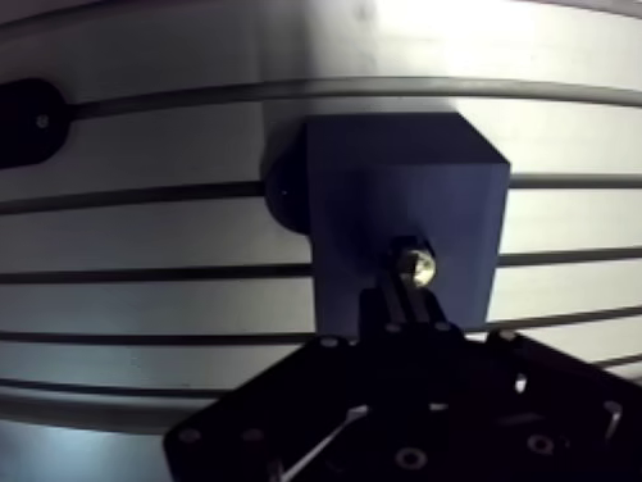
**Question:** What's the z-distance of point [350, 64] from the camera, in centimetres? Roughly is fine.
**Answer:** 22 cm

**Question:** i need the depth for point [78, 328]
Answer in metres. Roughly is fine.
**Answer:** 0.29 m

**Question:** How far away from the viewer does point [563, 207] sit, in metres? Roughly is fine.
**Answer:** 0.26 m

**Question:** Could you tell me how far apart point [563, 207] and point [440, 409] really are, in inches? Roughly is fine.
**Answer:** 8 in

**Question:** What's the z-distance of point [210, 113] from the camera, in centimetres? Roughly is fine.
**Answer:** 23 cm

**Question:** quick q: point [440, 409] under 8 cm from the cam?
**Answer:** no

